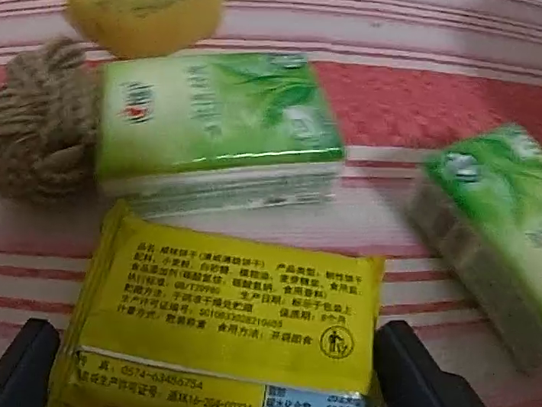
[INFO] d(the small yellow pack near (x=194, y=333), the green tissue pack near (x=198, y=130)) (cm): 6
[INFO] the green tissue pack near (x=198, y=130) grasp width (cm): 7
[INFO] camera-to-green tissue pack near (x=198, y=130) distance (cm): 14
